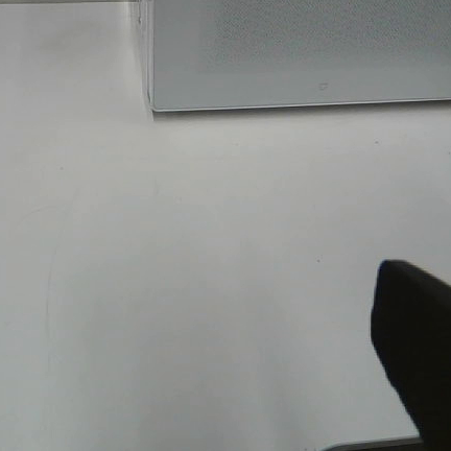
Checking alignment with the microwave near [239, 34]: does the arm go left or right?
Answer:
right
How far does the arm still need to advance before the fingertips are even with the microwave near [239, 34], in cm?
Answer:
39.9
